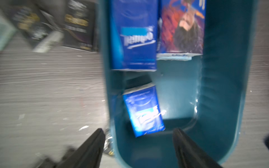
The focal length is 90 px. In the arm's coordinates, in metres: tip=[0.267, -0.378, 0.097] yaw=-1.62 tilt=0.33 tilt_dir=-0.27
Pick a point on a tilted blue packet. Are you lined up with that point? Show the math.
Tilted blue packet: at (144, 112)
Where the gripper would land: (134, 112)
Gap right in the picture ≈ 0.014 m
Gap up in the picture ≈ 0.000 m
Picture right, in the arm's axes = (cos(yaw), sin(yaw)) = (cos(-1.62), sin(-1.62)) = (-0.049, -0.999)
Picture up, in the arm's axes = (-sin(yaw), cos(yaw)) = (0.999, -0.049)
Move = gap right * picture right + gap up * picture up = 0.014 * (-0.049, -0.999) + 0.000 * (0.999, -0.049) = (-0.001, -0.014) m
New position = tip + move = (0.267, -0.378) + (-0.001, -0.014) = (0.266, -0.392) m
Distance to move = sqrt((-0.001)^2 + (-0.014)^2) = 0.014 m
Lined up (within 0.02 m)? 0.014 < 0.02, so yes
